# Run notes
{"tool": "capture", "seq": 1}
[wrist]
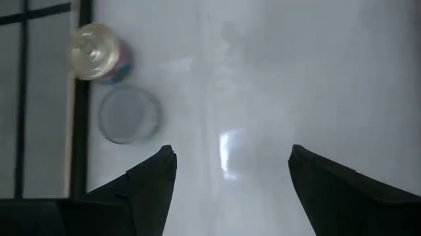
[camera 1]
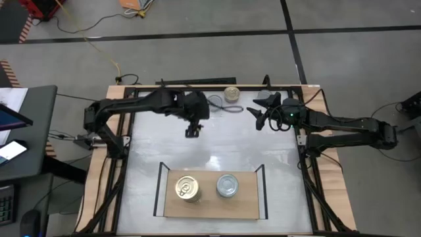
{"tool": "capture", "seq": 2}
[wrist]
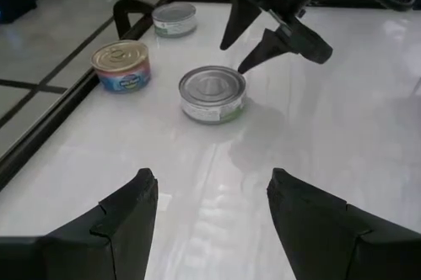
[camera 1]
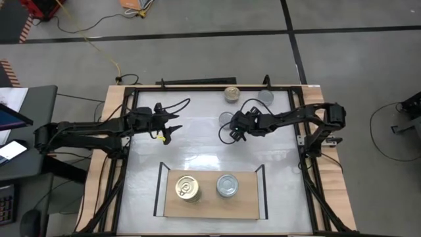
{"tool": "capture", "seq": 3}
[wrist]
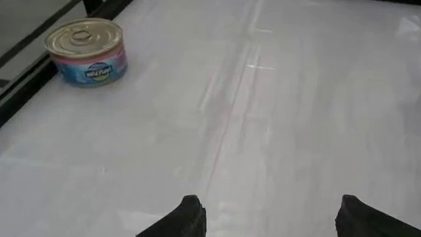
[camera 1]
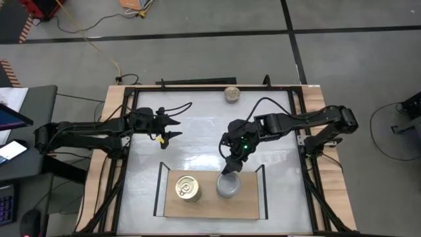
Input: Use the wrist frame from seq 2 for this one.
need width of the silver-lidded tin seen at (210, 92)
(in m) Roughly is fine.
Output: ~0.08 metres
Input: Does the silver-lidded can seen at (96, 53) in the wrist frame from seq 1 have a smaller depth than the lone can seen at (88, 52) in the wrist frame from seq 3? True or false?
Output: true
